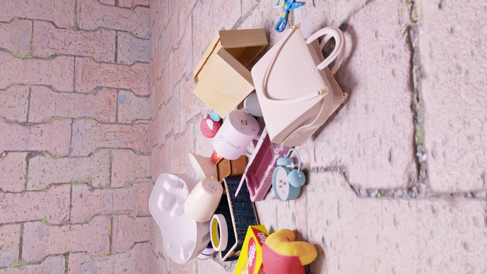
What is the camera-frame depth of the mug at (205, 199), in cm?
94.8
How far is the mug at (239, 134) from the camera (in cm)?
86.8
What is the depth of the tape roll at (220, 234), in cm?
92.2
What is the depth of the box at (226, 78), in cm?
92.3
